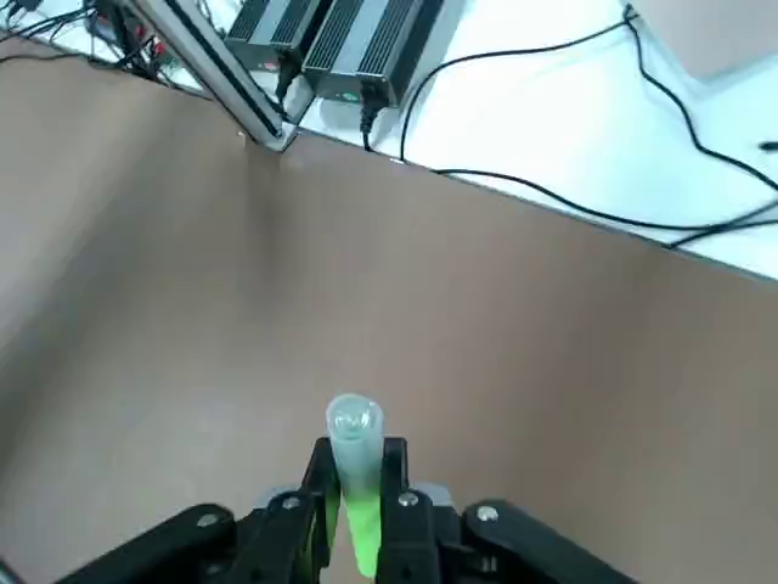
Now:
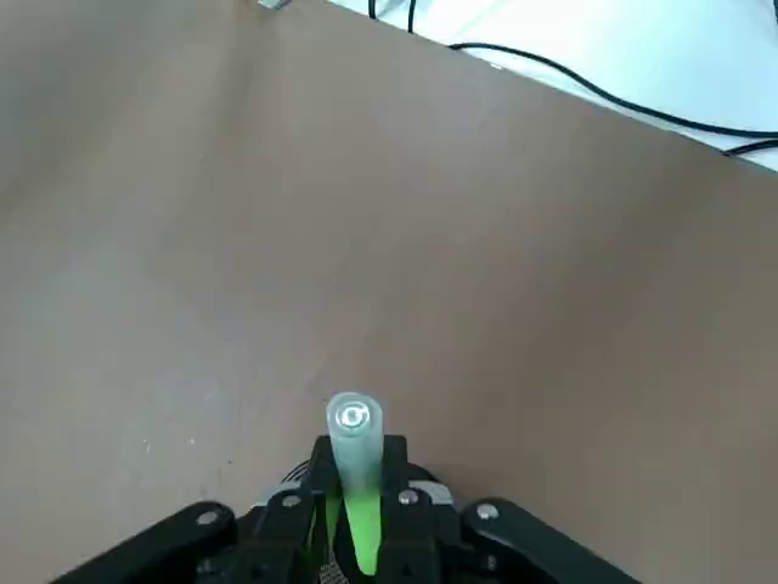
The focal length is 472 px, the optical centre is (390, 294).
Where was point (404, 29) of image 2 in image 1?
[396, 158]
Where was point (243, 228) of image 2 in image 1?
[301, 352]
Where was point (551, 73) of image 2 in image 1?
[527, 190]
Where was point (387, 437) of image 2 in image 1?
on the gripper
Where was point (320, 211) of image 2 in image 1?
[362, 330]
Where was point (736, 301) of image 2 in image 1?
[694, 368]
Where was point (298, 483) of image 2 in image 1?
on the gripper
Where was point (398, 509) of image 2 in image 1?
on the gripper
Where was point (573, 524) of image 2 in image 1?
[606, 558]
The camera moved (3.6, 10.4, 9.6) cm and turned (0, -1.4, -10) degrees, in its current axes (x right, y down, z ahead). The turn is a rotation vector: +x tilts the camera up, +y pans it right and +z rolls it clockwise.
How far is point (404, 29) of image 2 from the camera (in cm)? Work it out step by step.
Match in image 1: (396, 158)
Lens distortion: small
Corrected for the turn = (396, 158) rotated by (0, 1.4, 10) degrees = (431, 162)
Shift in y = 162 - 29 = 133 px
Pixels from centre = 162 - 294 = -132 px
Depth = (focal length × move down - pixels from centre × move ahead) / shift = (472 × 10.4 - (-132) × 9.6) / 133 = (4908.8 - (-1267.2)) / 133 = 6176 / 133 = 46.4 cm
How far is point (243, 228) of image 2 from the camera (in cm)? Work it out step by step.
Match in image 1: (301, 352)
Lens distortion: small
Corrected for the turn = (301, 352) rotated by (0, 1.4, 10) degrees = (304, 336)
Shift in y = 336 - 228 = 108 px
Pixels from centre = 336 - 294 = 42 px
Depth = (focal length × move down - pixels from centre × move ahead) / shift = (472 × 10.4 - 42 × 9.6) / 108 = (4908.8 - 403.2) / 108 = 4505.6 / 108 = 41.7 cm
